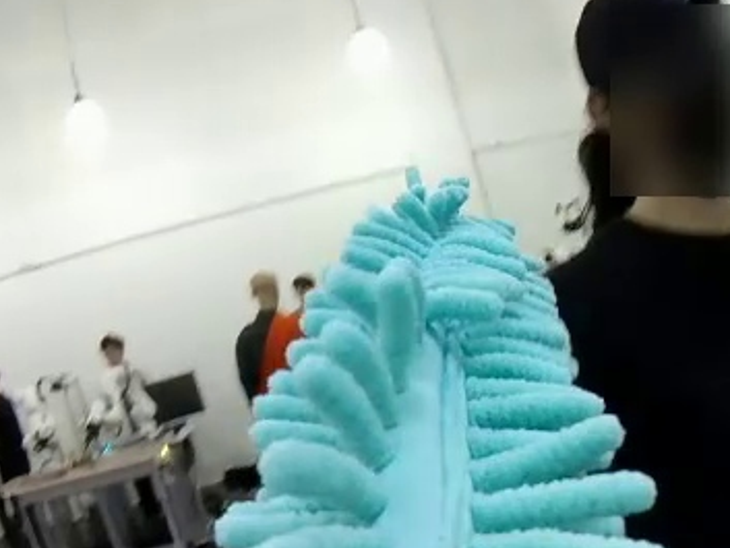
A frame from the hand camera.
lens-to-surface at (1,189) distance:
5.66 m
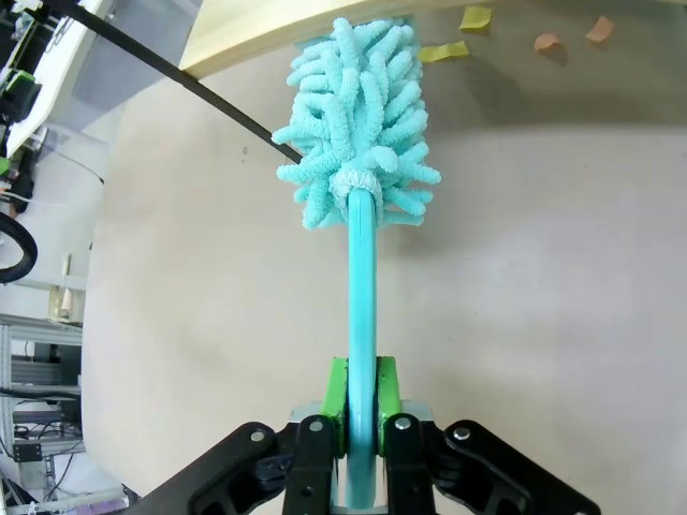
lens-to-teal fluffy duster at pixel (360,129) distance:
0.14 m
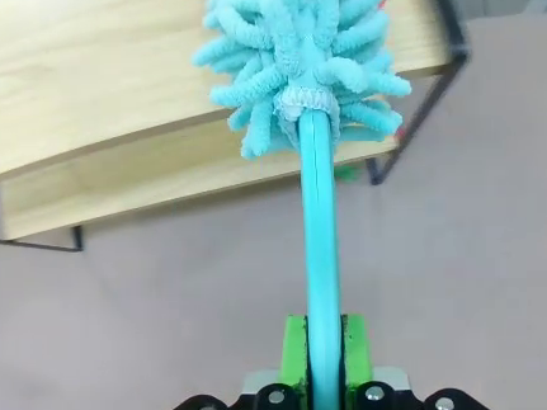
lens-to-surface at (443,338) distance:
0.53 m
